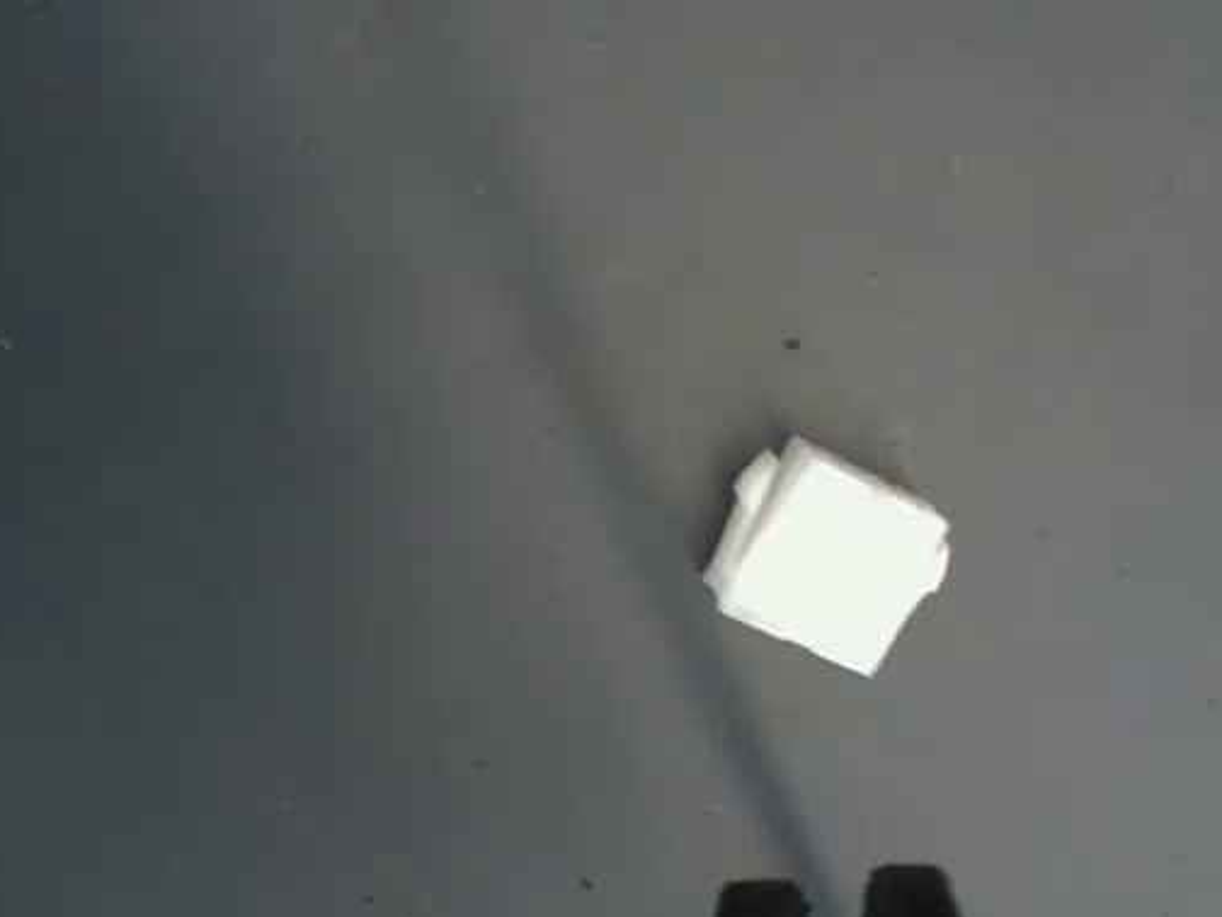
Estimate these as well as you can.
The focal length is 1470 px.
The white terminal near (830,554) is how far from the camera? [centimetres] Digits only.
19.4

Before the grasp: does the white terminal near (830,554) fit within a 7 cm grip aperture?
Yes

